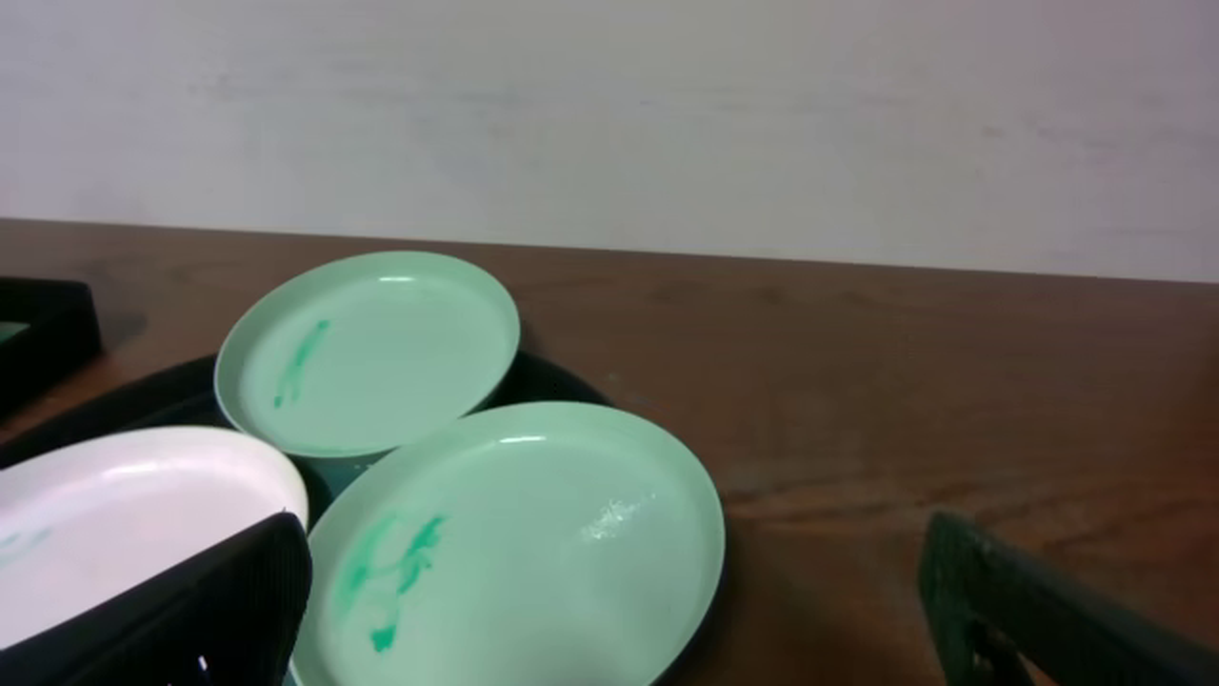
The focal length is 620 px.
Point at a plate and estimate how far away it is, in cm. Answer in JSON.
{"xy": [370, 351], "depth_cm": 40.6}
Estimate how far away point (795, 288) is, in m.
0.552
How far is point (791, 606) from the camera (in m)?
0.276
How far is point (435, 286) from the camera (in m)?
0.450
